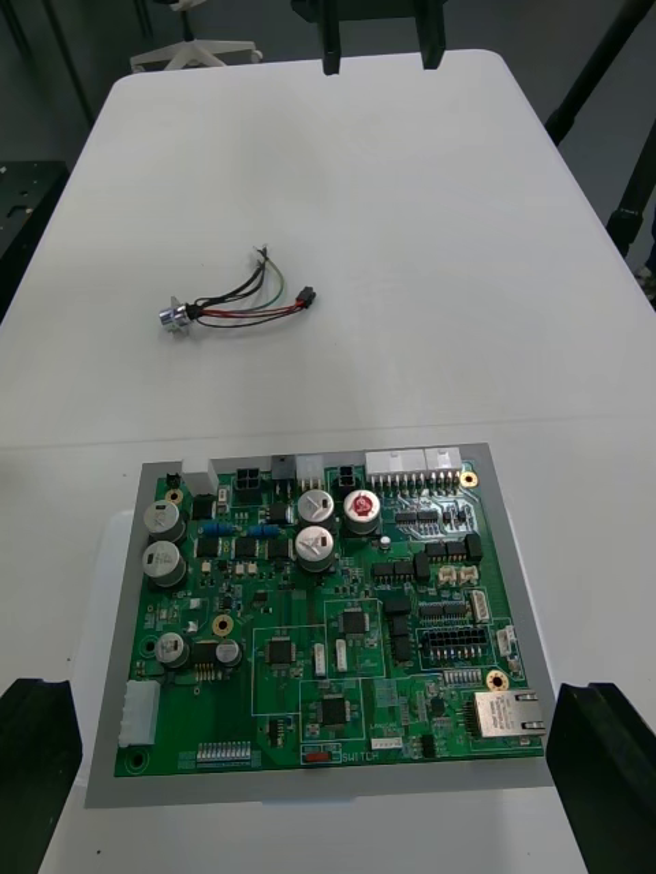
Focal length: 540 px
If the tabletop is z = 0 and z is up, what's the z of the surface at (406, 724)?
~0.136m
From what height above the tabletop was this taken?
~0.386m
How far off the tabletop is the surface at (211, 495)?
~0.141m
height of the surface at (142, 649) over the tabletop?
~0.137m
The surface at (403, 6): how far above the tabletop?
~0.269m
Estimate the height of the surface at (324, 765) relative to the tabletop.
~0.135m
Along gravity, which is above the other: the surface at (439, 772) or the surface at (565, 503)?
the surface at (439, 772)
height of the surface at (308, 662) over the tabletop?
~0.136m
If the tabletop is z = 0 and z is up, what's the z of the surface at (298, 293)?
~0.000m
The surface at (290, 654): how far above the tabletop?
~0.137m
